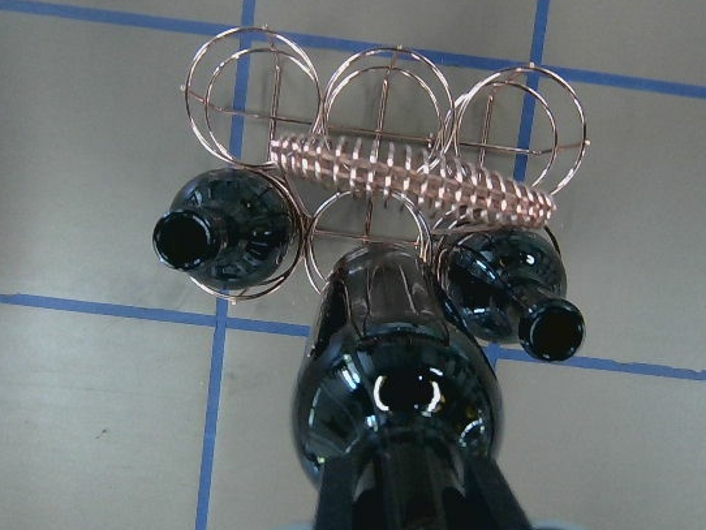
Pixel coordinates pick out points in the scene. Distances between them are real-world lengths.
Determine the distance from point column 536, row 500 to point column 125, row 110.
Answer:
0.493 meters
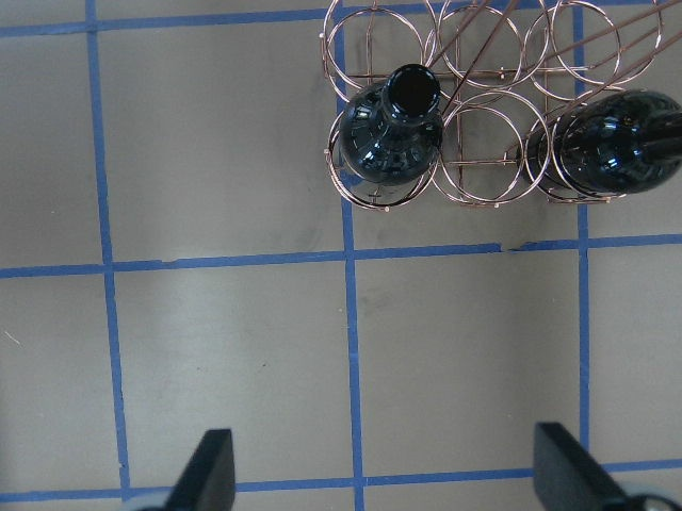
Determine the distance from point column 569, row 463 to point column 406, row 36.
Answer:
0.447 meters
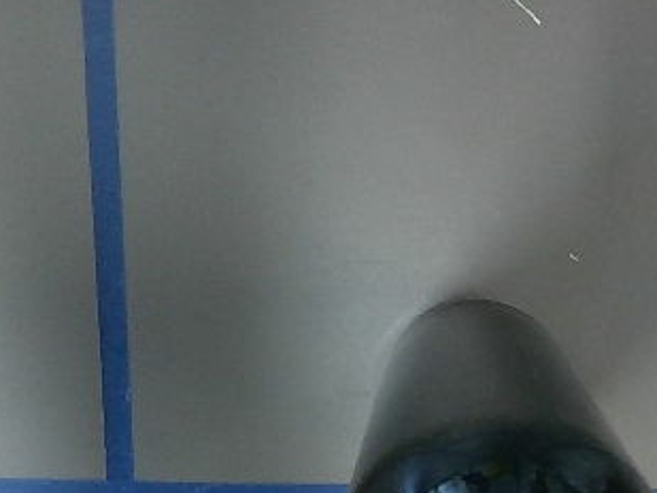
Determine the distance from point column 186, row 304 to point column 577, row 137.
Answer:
0.146 meters
